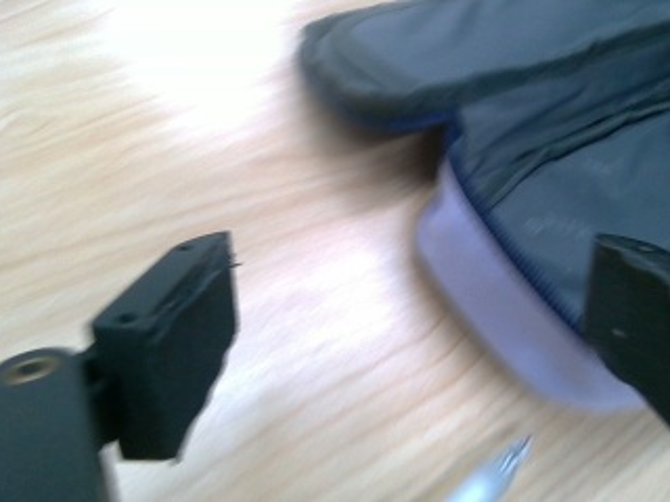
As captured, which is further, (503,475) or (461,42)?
(461,42)

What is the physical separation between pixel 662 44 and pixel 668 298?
201mm

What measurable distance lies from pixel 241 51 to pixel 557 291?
0.596 ft

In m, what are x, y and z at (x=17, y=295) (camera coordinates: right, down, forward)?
(-0.109, 0.016, 0.163)

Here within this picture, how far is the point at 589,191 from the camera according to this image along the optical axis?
0.19m

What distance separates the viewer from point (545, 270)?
170 millimetres

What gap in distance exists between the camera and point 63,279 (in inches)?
6.55

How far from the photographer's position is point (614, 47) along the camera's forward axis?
7.59 inches

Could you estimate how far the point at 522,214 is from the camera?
0.18m

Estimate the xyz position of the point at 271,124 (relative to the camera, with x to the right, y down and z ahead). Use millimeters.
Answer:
(-28, -57, 206)

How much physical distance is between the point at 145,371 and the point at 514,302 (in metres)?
0.12

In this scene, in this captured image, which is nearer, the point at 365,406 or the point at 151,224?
the point at 365,406

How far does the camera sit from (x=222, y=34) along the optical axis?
0.23m

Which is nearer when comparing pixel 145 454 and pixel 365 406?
pixel 145 454

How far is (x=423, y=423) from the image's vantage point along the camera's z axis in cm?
15.2

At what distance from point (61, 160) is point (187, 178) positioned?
0.05 meters

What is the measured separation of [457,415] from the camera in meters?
0.15

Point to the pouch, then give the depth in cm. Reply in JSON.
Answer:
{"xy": [612, 157], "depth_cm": 20.4}
